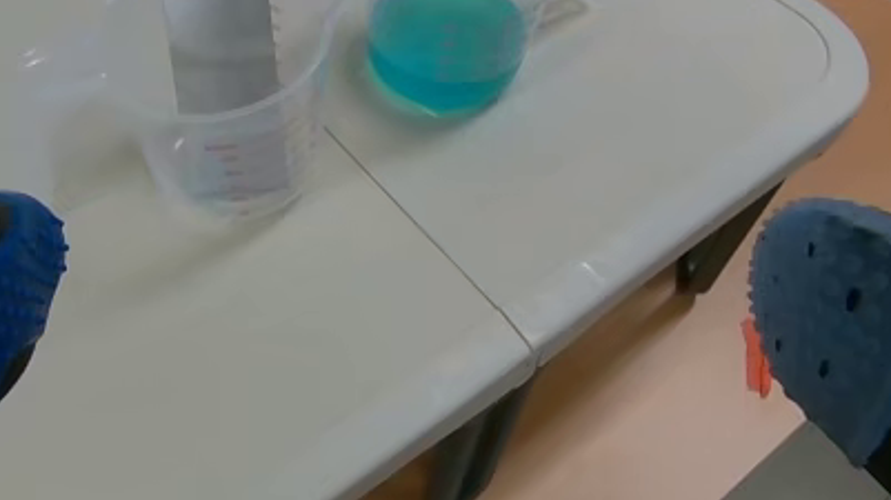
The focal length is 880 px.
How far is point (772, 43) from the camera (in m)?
0.456
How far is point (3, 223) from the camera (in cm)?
9.9
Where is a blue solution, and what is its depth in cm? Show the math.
Pixel: (445, 43)
Opposite edges: (370, 39), (520, 59)
Size in the image = sqrt((520 - 370)**2 + (59 - 39)**2) = 151 px
True size ~ 7.2 cm
Depth = focal length * true size / size in the image = 880 * 7.2 / 151 = 42.0 cm
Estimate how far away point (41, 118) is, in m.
0.420
